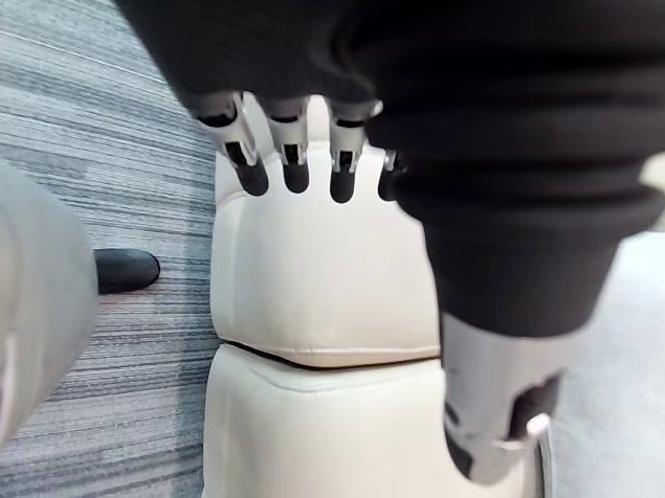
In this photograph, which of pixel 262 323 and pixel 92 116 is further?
pixel 92 116

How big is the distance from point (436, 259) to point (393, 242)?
0.815 feet

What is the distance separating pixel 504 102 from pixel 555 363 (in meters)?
0.050

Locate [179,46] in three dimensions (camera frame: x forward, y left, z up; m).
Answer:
(0.064, 0.030, 0.040)

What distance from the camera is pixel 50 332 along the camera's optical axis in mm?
242

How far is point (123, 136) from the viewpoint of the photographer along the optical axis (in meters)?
0.556

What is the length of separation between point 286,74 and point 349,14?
26 millimetres

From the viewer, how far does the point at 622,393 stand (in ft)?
1.161

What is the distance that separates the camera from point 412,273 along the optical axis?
31.3 centimetres

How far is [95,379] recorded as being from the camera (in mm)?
490

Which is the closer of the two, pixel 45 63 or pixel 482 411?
pixel 482 411

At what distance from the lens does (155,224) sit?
0.562 metres

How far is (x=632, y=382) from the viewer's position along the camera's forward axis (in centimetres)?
35.2

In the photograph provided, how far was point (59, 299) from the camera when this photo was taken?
0.256 m

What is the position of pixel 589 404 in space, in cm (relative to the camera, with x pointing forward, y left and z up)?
(36.8, -31.1, -18.9)

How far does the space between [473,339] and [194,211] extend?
0.613 meters

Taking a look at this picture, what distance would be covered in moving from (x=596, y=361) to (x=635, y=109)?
0.460m

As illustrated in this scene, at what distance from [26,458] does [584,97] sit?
68.6 cm

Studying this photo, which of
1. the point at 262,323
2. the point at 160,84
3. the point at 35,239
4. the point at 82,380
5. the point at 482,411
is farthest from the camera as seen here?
the point at 160,84

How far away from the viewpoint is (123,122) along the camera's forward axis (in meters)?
0.558

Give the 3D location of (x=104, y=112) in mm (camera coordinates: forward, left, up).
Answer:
(547, 383, 229)

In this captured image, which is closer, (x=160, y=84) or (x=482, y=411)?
(x=482, y=411)

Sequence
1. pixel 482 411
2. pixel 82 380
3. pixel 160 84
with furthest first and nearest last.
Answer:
pixel 160 84 → pixel 82 380 → pixel 482 411
